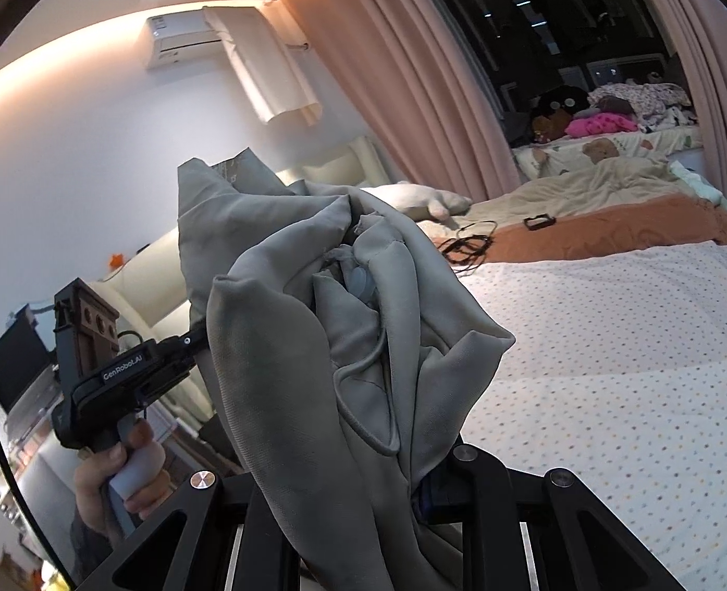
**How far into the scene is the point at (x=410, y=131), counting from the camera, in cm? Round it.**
172

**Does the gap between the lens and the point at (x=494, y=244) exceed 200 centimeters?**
no

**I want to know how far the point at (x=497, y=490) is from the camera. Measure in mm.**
60

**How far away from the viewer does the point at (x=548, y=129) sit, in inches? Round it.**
62

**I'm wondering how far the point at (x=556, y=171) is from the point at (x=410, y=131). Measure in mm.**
868

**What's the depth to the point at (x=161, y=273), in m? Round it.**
1.05

